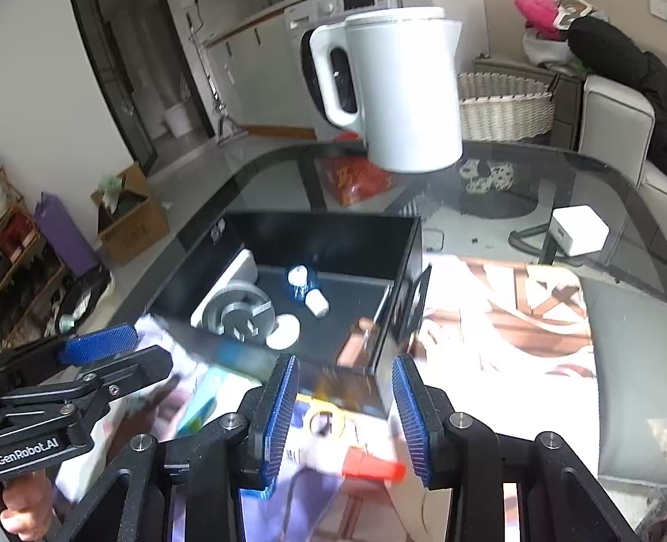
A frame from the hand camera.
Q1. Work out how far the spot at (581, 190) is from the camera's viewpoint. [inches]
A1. Around 11.9 in.

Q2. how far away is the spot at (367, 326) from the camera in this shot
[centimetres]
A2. Around 20.3 cm.

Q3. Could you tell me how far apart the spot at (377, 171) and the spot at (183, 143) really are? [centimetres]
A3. Around 279.4 cm.

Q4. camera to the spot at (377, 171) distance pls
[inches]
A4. Around 16.5 in.

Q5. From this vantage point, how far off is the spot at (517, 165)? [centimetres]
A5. Around 36.3 cm.

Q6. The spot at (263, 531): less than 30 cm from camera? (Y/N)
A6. Y.

